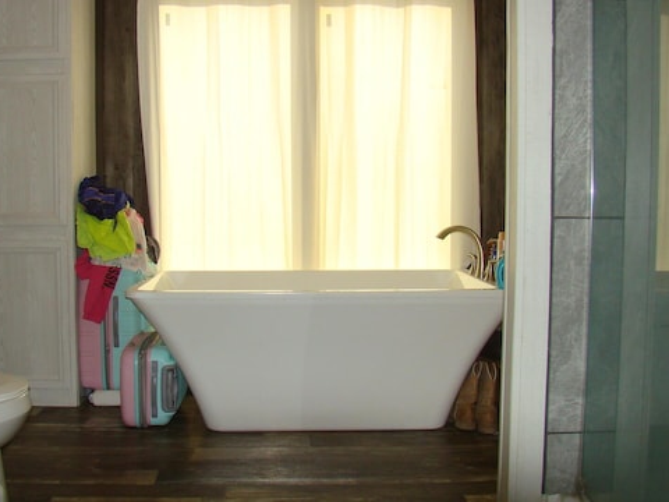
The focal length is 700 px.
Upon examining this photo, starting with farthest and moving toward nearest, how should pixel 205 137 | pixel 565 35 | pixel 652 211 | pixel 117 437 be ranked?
pixel 205 137, pixel 117 437, pixel 565 35, pixel 652 211

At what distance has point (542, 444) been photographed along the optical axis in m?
1.98

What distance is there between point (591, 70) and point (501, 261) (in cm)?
148

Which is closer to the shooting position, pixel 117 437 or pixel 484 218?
pixel 117 437

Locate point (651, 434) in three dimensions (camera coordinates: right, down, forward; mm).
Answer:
(720, 417, 1631)

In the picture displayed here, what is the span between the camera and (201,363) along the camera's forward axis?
9.77ft

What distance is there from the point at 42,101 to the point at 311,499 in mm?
2332

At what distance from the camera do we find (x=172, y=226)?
154 inches

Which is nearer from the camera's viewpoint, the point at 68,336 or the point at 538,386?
the point at 538,386

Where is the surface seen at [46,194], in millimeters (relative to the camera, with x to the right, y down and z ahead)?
(-1441, -283, 3406)

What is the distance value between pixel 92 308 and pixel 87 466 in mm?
963

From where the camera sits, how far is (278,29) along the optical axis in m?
3.90

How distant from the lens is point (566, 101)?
6.31 ft

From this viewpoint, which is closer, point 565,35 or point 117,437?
point 565,35

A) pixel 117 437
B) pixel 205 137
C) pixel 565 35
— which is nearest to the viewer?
pixel 565 35

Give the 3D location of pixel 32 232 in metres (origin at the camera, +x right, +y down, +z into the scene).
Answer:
(-1.51, -0.09, 3.41)

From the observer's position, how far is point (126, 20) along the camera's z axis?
3858mm

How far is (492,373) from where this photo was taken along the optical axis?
10.5ft

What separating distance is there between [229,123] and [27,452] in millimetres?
2025

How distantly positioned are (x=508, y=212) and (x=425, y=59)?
2.23m

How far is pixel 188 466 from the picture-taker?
2684mm

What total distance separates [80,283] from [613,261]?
2601 millimetres

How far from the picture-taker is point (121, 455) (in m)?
2.79
